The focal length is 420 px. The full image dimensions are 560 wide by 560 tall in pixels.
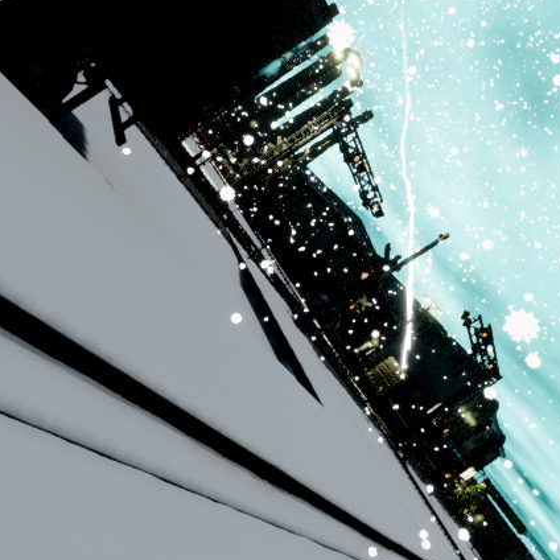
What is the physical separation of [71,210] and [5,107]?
1.04 meters

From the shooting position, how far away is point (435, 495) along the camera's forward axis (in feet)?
148

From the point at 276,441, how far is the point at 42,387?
288 centimetres

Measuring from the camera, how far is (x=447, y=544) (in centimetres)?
2211

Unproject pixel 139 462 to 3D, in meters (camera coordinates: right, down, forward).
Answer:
(-0.84, 1.08, 2.65)

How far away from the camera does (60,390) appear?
2345mm

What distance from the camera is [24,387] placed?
2.12 metres

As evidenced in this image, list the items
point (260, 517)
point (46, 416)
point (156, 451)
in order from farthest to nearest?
point (260, 517), point (156, 451), point (46, 416)

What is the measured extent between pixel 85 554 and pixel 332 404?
10.1 metres

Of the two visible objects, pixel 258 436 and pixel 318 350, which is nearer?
pixel 258 436

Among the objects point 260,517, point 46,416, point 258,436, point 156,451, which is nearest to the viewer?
point 46,416

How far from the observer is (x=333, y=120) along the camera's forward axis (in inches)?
916

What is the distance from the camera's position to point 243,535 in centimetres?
342

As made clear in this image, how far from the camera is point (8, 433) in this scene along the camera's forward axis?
2003 mm

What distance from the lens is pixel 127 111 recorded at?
1086 cm

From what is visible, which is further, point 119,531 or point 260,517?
point 260,517

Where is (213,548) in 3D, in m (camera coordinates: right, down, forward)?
(-0.43, 1.74, 2.93)

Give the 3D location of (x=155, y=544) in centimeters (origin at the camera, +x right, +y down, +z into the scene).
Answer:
(-67, 143, 244)

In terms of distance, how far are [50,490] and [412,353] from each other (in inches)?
2816

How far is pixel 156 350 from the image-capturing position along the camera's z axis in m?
3.28

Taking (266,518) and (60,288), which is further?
(266,518)

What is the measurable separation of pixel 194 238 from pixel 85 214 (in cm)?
726

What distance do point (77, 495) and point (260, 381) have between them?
3.67 meters
